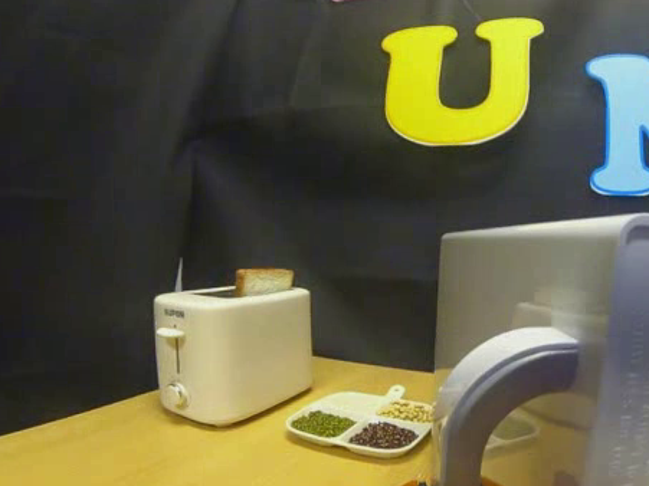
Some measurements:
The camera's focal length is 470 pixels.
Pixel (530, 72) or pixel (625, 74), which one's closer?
pixel (625, 74)
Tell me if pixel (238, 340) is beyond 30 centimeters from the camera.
yes
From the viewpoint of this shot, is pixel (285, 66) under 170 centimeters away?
yes
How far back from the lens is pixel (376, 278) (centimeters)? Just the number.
85.1
